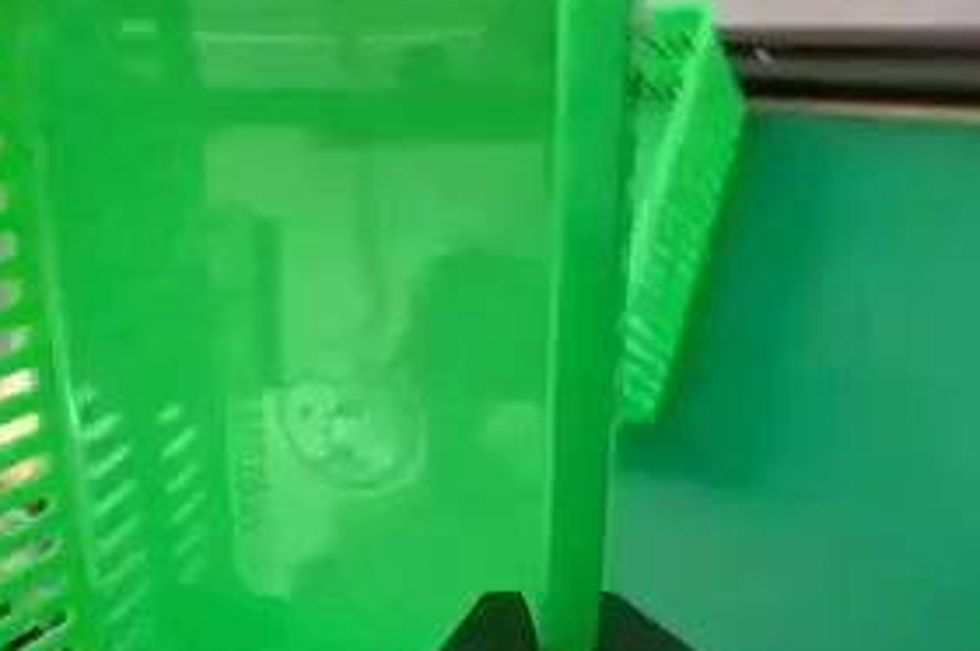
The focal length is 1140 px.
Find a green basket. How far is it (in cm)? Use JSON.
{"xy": [684, 75], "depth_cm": 41.1}
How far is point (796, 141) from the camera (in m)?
0.406
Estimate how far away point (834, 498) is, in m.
0.365
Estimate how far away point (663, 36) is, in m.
0.389
